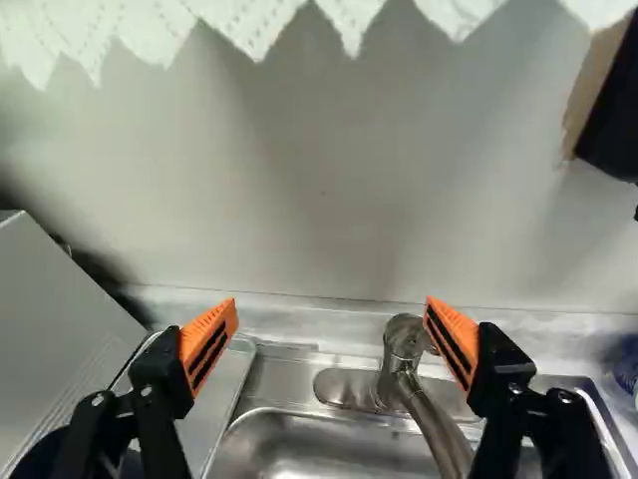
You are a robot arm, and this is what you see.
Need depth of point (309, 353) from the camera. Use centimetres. Approx. 45.0 cm.
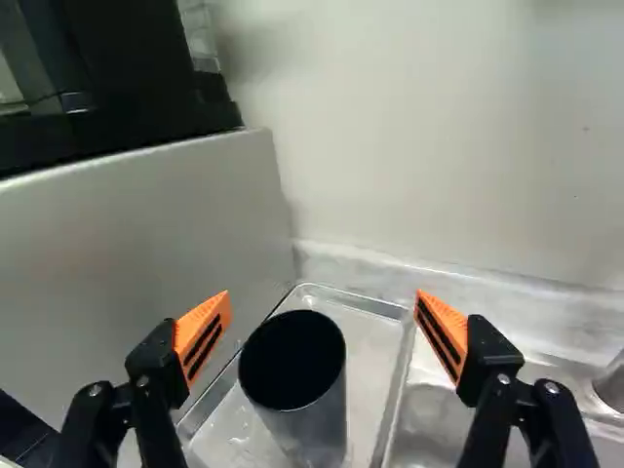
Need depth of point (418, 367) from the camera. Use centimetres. Approx. 34.2 cm.
